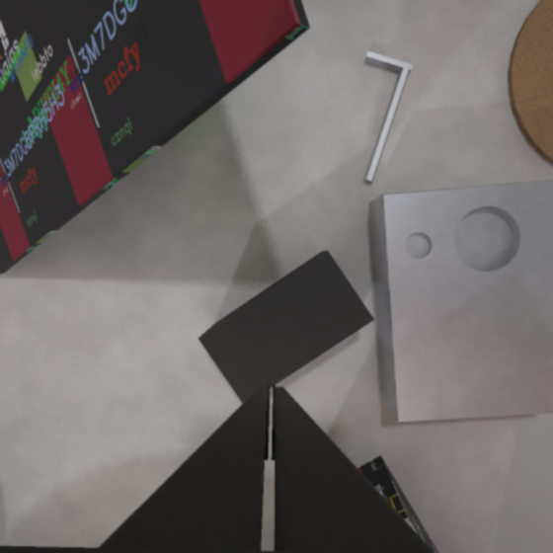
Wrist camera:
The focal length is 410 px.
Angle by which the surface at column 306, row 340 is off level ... 0 deg
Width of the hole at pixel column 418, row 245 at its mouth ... 12mm
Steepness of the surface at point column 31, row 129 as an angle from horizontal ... 38 deg
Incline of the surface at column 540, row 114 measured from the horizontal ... 0 deg
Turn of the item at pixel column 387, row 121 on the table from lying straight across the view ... 72 deg
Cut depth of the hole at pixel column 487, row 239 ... 6mm
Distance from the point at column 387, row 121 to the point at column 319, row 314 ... 103mm
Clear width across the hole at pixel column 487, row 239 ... 28mm
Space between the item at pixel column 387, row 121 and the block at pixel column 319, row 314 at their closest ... 41mm
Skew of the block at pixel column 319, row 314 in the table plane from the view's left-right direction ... 34 deg
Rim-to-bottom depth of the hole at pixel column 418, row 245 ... 3mm
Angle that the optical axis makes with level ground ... 86 deg
